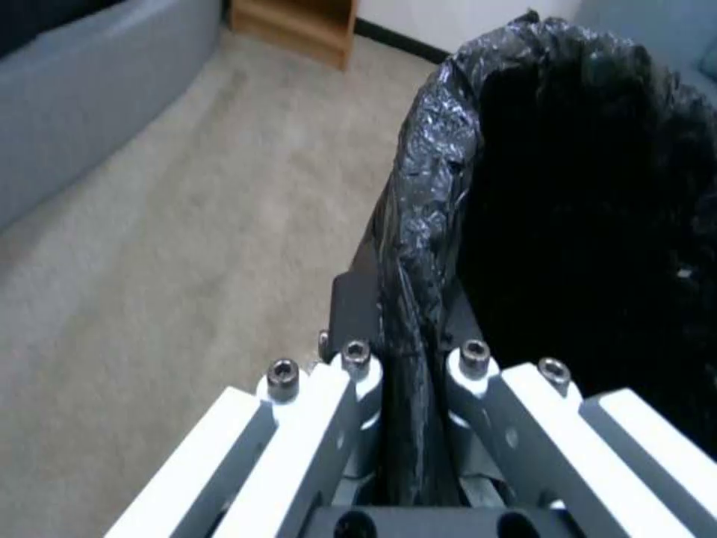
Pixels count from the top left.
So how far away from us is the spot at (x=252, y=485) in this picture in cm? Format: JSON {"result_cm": 6.2}
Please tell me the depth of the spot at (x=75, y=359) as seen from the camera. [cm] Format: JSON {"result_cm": 50.5}
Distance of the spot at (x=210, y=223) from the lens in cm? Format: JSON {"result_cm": 71.0}
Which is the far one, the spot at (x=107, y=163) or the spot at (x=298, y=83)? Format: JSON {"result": "spot at (x=298, y=83)"}
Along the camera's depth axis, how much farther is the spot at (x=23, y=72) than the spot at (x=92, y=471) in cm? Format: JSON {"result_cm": 10.6}
